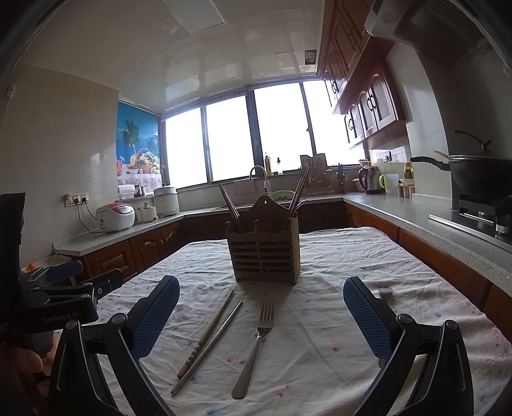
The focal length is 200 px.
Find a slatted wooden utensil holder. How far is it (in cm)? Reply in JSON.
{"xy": [264, 254], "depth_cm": 40.7}
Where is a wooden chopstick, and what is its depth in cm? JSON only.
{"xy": [210, 328], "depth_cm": 27.1}
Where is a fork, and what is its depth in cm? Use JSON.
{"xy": [265, 322], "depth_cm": 28.0}
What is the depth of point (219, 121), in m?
2.339
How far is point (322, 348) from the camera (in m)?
0.203
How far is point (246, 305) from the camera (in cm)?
33.7
